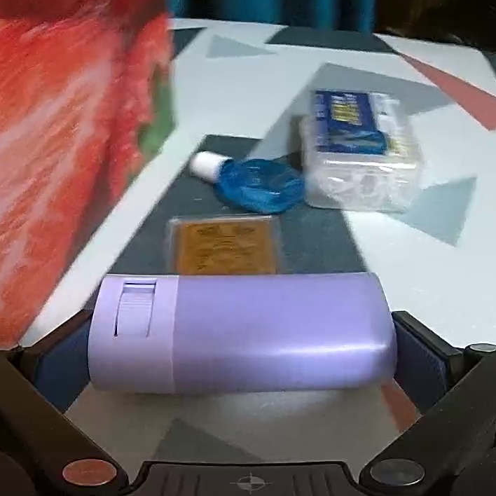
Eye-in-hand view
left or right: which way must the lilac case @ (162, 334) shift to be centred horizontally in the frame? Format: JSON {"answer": "right"}
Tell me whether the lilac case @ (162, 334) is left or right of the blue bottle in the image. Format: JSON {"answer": "left"}
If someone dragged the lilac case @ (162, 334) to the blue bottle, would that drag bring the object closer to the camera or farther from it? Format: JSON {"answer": "farther"}
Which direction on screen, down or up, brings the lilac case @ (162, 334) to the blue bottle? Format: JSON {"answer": "up"}
